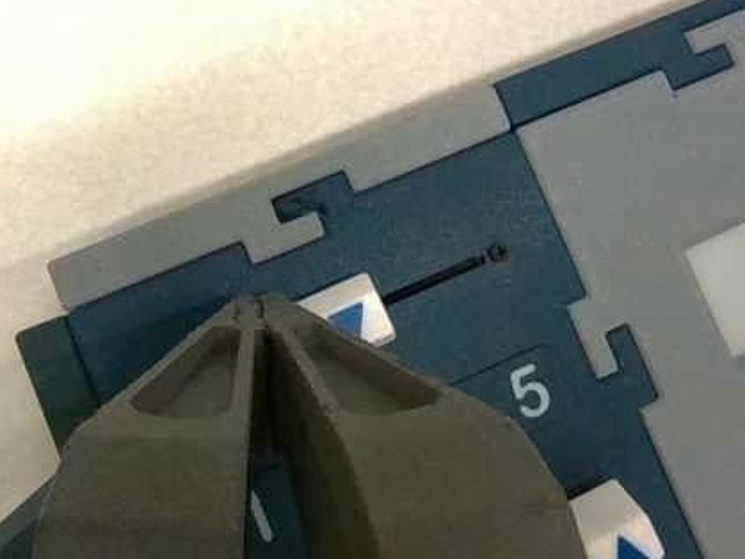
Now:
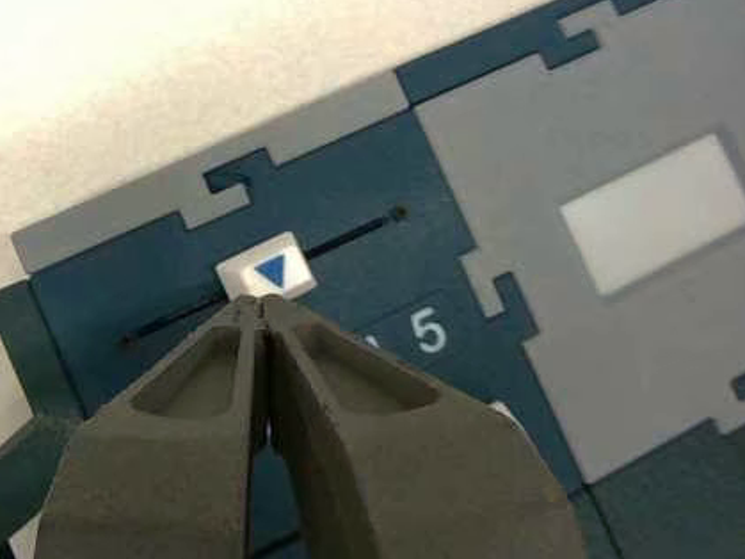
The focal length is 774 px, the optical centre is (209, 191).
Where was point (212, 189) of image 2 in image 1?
[281, 218]
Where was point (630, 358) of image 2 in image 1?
out of view
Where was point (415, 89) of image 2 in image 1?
[518, 108]
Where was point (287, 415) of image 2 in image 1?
on the gripper
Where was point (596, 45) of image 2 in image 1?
[730, 62]
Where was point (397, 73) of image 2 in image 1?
[496, 89]
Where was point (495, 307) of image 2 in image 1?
[607, 365]
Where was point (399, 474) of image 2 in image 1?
on the gripper
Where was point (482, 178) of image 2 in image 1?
[595, 214]
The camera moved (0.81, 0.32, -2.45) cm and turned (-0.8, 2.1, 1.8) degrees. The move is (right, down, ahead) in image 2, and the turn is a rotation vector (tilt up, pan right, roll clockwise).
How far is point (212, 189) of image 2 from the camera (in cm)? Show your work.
Same point in image 1: (281, 218)
Lens distortion: small
Without the rotation = (281, 218) rotated by (0.8, -2.1, -1.8) degrees = (253, 205)
Shift in x = 253 - 212 = 41 px
Pixels from centre = 253 - 209 = 44 px
Depth = (focal length * move right - pixels from centre * move ahead) / shift = (774 * 0.81 - 44 * (-2.45)) / 41 = (626.94 - (-107.8)) / 41 = 734.74 / 41 = 17.9 cm
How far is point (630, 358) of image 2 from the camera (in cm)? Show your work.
Same point in image 1: out of view, so can't triangulate
Estimated depth ≈ 18.6 cm
